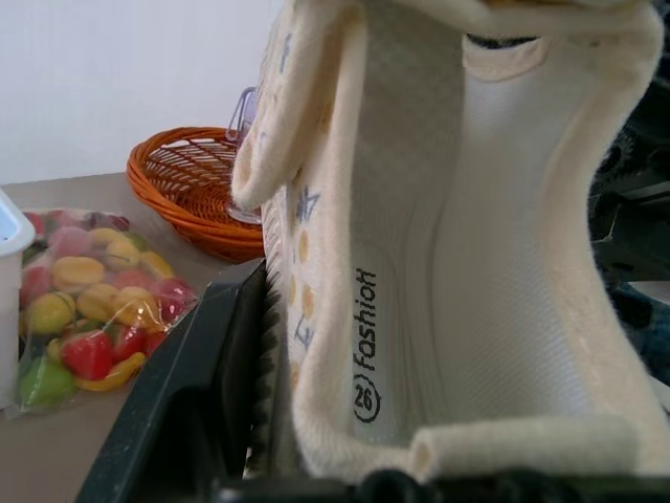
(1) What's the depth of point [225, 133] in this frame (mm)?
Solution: 452 millimetres
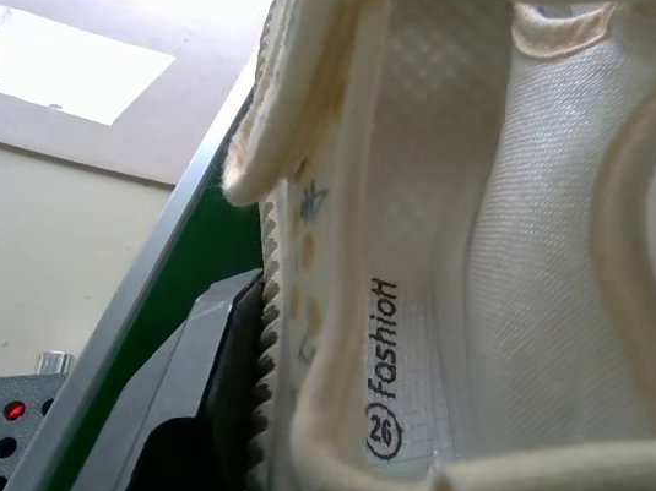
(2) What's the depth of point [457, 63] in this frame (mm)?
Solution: 108 millimetres
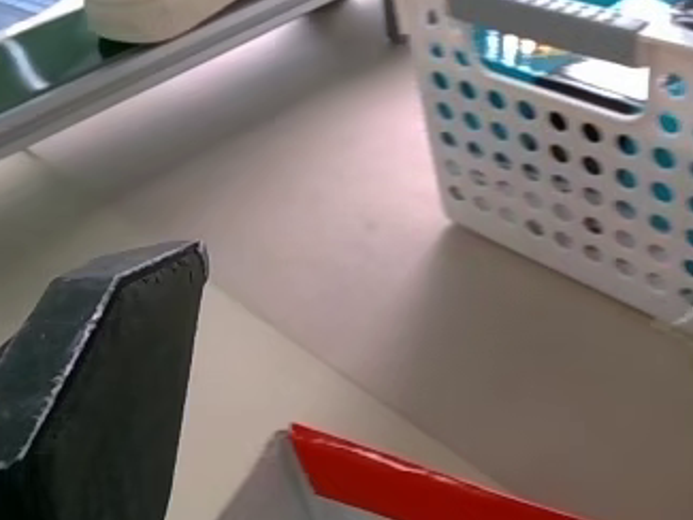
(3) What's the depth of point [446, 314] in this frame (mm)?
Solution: 363 millimetres
